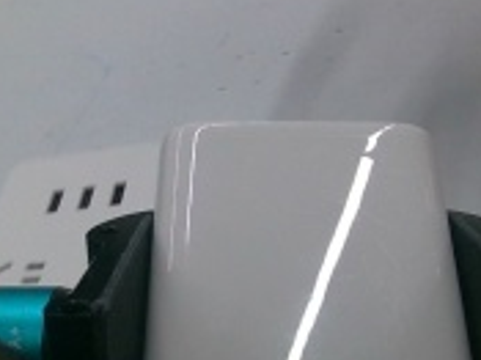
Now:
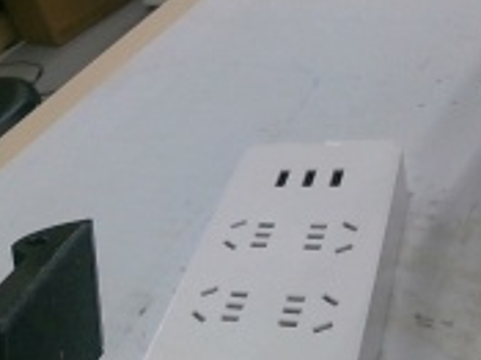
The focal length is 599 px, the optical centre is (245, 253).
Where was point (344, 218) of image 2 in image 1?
hidden
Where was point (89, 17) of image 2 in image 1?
out of view
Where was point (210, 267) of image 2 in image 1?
out of view
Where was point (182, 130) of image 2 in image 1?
out of view
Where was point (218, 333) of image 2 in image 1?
out of view
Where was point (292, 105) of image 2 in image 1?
[81, 101]
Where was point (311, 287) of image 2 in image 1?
hidden
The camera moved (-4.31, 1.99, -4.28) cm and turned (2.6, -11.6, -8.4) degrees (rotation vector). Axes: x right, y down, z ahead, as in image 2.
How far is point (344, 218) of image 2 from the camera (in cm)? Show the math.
Match in image 1: hidden, so can't triangulate
Depth ~ 27.0 cm
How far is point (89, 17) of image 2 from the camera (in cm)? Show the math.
Match in image 1: out of view, so can't triangulate
Depth ~ 255.1 cm
